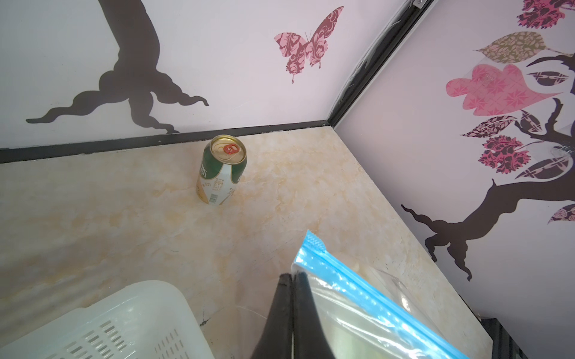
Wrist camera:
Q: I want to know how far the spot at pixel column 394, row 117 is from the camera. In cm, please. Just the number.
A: 63.4
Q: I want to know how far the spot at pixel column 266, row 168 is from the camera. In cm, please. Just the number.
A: 47.2
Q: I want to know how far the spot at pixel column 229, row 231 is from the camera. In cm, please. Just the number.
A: 35.0
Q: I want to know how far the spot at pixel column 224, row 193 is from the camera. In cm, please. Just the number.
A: 33.1
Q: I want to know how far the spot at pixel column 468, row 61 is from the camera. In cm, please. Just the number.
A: 49.1
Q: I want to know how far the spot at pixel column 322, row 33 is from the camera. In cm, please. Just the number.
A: 47.6
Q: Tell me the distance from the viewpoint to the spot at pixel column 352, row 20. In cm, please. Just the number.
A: 49.3
